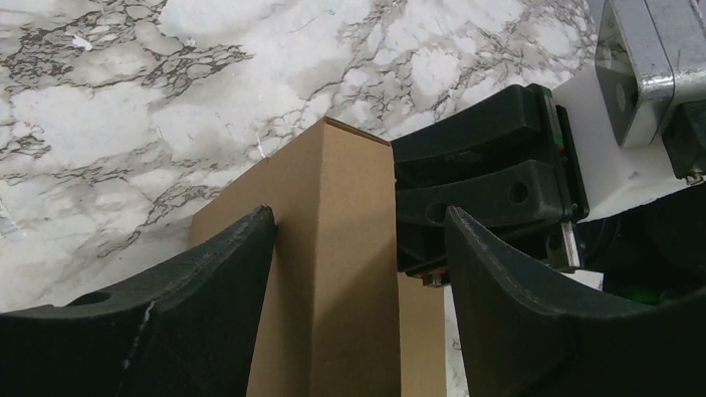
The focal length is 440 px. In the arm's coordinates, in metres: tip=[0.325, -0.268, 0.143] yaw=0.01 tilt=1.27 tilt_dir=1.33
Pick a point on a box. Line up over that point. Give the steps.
Box: pixel (332, 331)
Where the gripper would land: (224, 249)
Offset right in the image: about -0.014 m, ignoring height (the point only appears right of the landing spot because of the viewpoint)
Offset up in the image: about -0.036 m
Image right, in the arm's axes = (cos(yaw), sin(yaw)) = (cos(0.01), sin(0.01)) = (1.000, 0.010)
Image up, in the arm's axes = (-sin(yaw), cos(yaw)) = (-0.010, 1.000)
Move = offset right * image right + offset up * image up = -0.014 * (1.000, 0.010) + (-0.036) * (-0.010, 1.000) = (-0.014, -0.036) m
Target = tip + move = (0.325, -0.268) + (-0.014, -0.036) = (0.311, -0.304) m
Length of the move = sqrt((-0.014)^2 + (-0.036)^2) = 0.039 m
Lined up before the move (within 0.02 m)? 0.039 >= 0.02, so no
